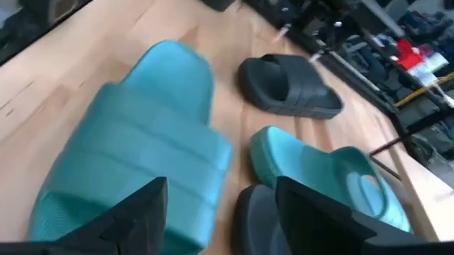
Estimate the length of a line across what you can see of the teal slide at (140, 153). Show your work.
Physical size ≈ 9.5 cm
Opposite edges: (75, 129), (221, 185)
Size in pixels = √((221 − 75)² + (185 − 129)²) = 156 px
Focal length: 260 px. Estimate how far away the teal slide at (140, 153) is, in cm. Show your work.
Depth = focal length × physical size ÷ size in pixels = 260 × 9.5 ÷ 156 = 15.8 cm
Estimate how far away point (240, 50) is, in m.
0.452
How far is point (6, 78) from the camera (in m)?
0.192
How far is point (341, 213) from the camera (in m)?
0.072
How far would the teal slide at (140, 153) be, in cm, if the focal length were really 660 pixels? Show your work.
Depth = focal length × physical size ÷ size in pixels = 660 × 9.5 ÷ 156 = 40.2 cm
